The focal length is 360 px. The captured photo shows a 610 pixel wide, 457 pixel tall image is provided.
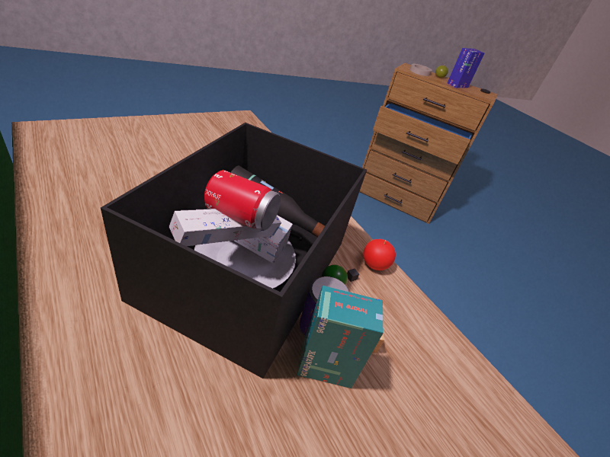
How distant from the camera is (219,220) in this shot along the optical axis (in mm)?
624

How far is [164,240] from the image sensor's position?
1.637 ft

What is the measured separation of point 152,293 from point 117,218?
0.481 feet

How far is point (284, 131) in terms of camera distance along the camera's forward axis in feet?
9.29

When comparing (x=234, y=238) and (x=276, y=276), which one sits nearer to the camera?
(x=234, y=238)

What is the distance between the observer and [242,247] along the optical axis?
0.81m

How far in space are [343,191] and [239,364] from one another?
421mm

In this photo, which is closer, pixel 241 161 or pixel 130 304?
pixel 130 304

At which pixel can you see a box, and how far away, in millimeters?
(213, 228), 603 millimeters

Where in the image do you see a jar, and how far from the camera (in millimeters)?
(242, 199), 610 millimeters

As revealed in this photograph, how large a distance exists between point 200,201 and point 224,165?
0.10 meters

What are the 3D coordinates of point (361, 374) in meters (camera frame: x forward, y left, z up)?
(0.640, -0.100, -0.261)

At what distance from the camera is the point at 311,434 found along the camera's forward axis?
0.55m

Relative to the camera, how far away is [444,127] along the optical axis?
1956 mm

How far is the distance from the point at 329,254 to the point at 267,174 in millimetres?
259

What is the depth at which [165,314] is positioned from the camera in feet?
2.03

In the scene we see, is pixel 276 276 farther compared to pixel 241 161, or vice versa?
pixel 241 161

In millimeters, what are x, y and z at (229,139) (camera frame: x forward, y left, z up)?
(775, 163, 193)

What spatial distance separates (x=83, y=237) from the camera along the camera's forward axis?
2.488 feet
